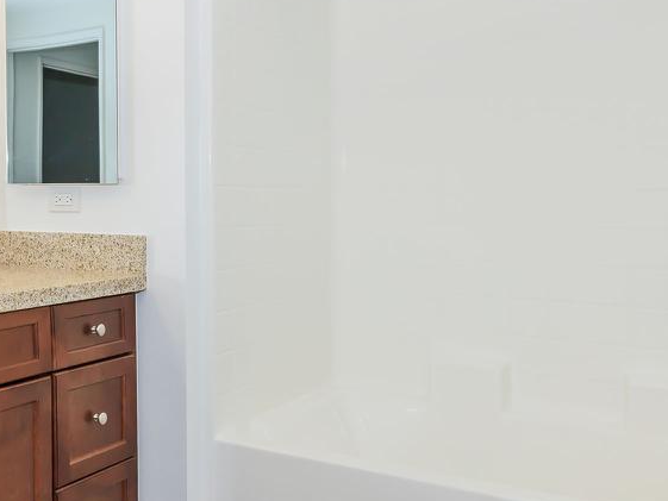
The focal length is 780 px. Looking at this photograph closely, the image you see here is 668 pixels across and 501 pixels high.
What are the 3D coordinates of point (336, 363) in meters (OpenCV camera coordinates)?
(0.00, 0.42, 2.98)

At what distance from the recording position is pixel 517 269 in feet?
8.82

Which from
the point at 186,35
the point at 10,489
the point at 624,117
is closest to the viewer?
the point at 10,489

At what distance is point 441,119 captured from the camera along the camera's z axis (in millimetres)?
2771

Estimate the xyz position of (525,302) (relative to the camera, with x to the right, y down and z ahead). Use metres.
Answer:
(0.61, 0.17, 2.68)

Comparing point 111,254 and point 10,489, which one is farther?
point 111,254

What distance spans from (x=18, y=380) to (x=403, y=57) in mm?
1748

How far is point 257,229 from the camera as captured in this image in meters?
2.43

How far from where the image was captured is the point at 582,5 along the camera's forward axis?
2.55 metres

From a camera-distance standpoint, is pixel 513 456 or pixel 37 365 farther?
pixel 513 456

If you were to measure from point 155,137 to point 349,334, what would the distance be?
1185 mm

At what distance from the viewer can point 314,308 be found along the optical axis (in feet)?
9.27

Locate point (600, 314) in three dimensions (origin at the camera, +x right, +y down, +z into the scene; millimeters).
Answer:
(811, 194, 2575)

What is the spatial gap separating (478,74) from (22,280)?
164 cm

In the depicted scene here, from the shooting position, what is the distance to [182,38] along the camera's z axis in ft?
6.77

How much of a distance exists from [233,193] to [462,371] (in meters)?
1.00

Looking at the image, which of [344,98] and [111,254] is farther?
[344,98]

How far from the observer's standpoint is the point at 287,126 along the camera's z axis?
2.60m

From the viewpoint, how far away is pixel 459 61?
108 inches

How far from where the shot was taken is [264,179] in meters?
2.47

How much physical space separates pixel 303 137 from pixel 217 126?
57 centimetres

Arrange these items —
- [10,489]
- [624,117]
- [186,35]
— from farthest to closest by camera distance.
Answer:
[624,117] → [186,35] → [10,489]

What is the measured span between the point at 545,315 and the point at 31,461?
165 centimetres
